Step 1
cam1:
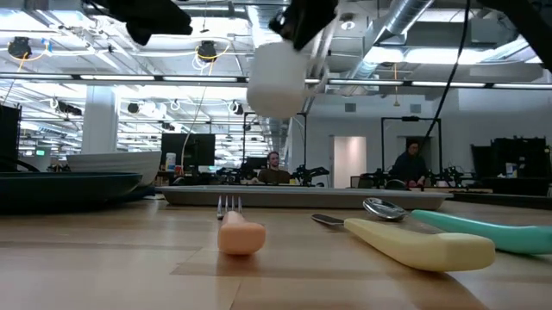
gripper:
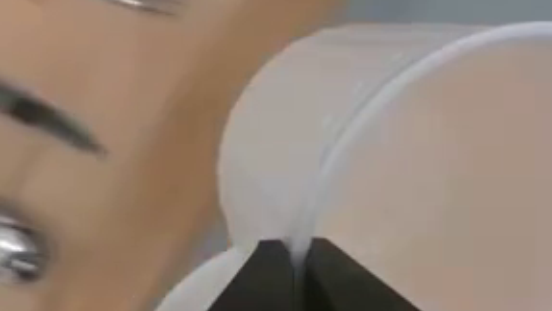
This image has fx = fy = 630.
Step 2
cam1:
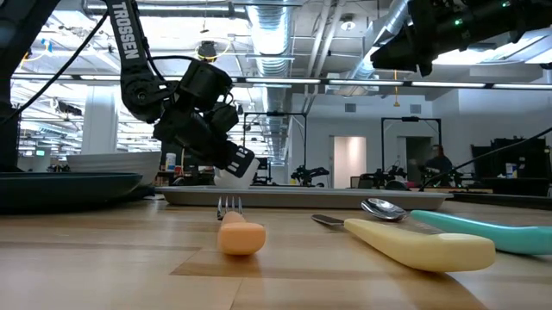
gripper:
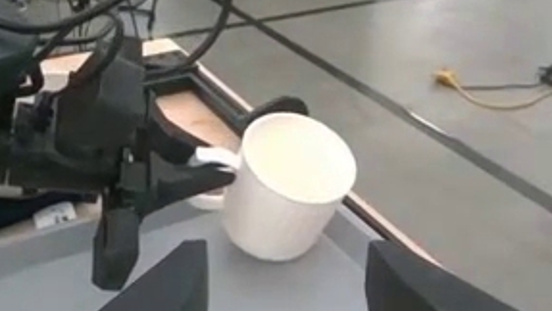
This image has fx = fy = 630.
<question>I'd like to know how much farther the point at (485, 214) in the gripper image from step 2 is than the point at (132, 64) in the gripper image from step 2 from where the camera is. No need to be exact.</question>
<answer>167 cm</answer>
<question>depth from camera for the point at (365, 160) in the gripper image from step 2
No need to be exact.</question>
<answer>231 cm</answer>
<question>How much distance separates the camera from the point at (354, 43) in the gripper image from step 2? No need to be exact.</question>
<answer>330 cm</answer>
